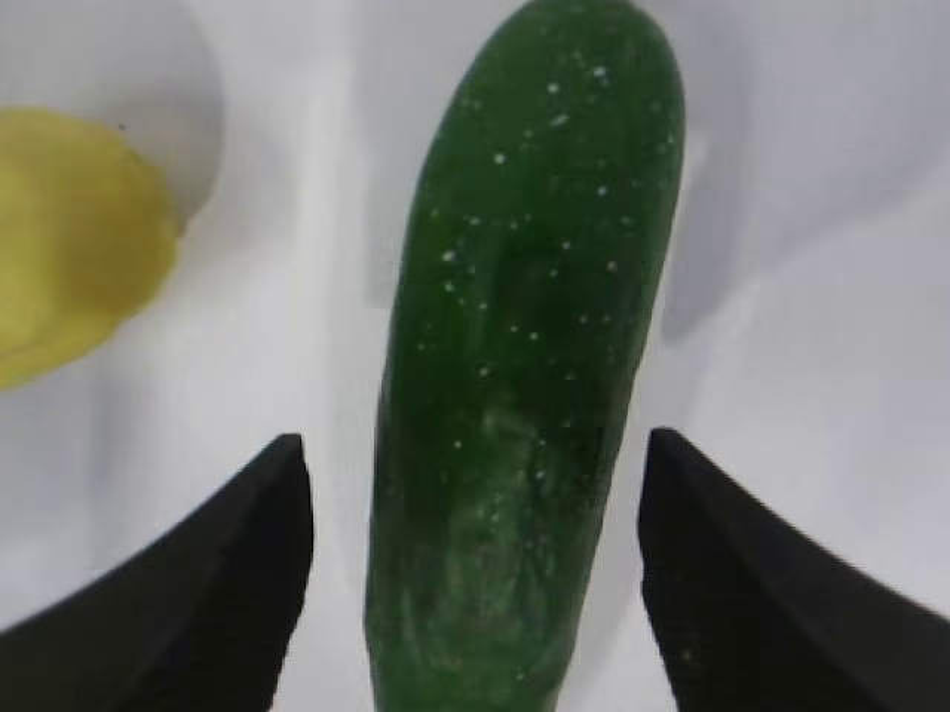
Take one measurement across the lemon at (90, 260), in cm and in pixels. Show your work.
Actual size ≈ 4.1 cm
Edge pixels: (90, 122), (90, 349)
Apparent size = 349 − 122 = 227 px
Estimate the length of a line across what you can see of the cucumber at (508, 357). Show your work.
Actual size ≈ 4.2 cm
Edge pixels: (390, 332), (633, 384)
Apparent size = √((633 − 390)² + (384 − 332)²) = 249 px
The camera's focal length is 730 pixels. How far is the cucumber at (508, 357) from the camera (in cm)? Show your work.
Depth = focal length × actual size / apparent size = 730 × 4.2 / 249 = 12.3 cm
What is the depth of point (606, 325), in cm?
11.4
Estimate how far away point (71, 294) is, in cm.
11.9
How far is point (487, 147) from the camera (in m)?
0.112
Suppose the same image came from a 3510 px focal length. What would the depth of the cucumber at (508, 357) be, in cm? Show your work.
Depth = focal length × actual size / apparent size = 3510 × 4.2 / 249 = 59.2 cm
